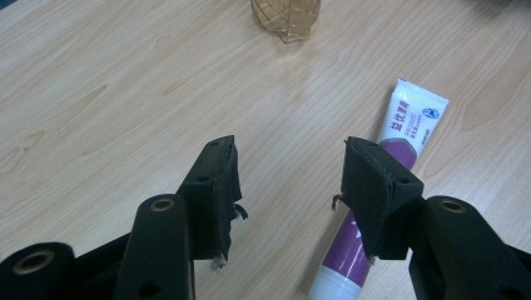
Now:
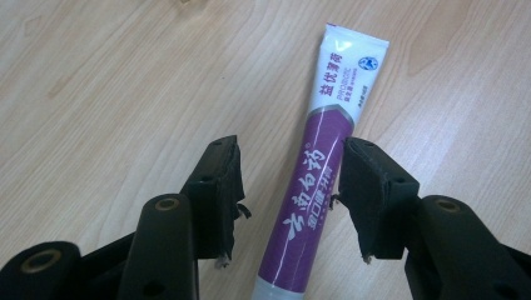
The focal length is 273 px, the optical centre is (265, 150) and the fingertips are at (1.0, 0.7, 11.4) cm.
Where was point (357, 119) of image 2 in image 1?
[419, 154]
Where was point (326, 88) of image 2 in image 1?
[396, 124]
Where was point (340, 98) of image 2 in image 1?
[407, 134]
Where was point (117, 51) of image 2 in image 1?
[223, 70]
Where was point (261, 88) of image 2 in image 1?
[337, 117]
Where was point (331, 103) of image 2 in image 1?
[399, 136]
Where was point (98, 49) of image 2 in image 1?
[209, 66]
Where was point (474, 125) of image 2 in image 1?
[519, 180]
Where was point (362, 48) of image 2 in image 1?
[426, 101]
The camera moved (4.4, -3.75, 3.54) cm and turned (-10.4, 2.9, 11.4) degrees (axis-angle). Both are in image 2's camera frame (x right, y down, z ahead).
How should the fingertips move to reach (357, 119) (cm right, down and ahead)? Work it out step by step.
Same point in image 1: (419, 154)
Lens distortion: small
Without the rotation = (419, 154) rotated by (10.4, -2.9, -11.4) degrees = (398, 76)
Shift in y = 76 − 119 = -43 px
Pixels from centre = 76 − 150 = -74 px
Depth = (focal length × move down − pixels from centre × move ahead) ÷ shift = (273 × (-3.75) − (-74) × 3.54) ÷ (-43) = (-1023.75 − (-261.96)) ÷ (-43) = -761.79 ÷ (-43) = 17.7 cm
Right of the camera = (x − centre x) × depth ÷ focal length = (357 − 265) × 17.7 ÷ 273 = 6.0 cm
Down from the camera = (y − centre y) × depth ÷ focal length = (119 − 150) × 17.7 ÷ 273 = -2.0 cm
From the fingertips = (right, down, depth) − fingertips = (6.0, -2.0, 17.7) − (1.0, 0.7, 11.4) = (5.0, -2.7, 6.3) cm
Between the fingers? no
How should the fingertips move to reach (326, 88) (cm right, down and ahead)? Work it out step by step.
Same point in image 1: (396, 124)
Lens distortion: small
Without the rotation = (396, 124) rotated by (10.4, -2.9, -11.4) degrees = (372, 49)
Shift in x = 372 − 326 = 46 px
Pixels from centre = 372 − 265 = 107 px
Depth = (focal length × move right − pixels from centre × move ahead) ÷ shift = (273 × 4.4 − 107 × 3.54) ÷ 46 = (1201.2 − 378.78) ÷ 46 = 822.42 ÷ 46 = 17.9 cm
Right of the camera = (x − centre x) × depth ÷ focal length = (326 − 265) × 17.9 ÷ 273 = 4.0 cm
Down from the camera = (y − centre y) × depth ÷ focal length = (88 − 150) × 17.9 ÷ 273 = -4.1 cm
From the fingertips = (right, down, depth) − fingertips = (4.0, -4.1, 17.9) − (1.0, 0.7, 11.4) = (3.0, -4.8, 6.5) cm
Between the fingers? no
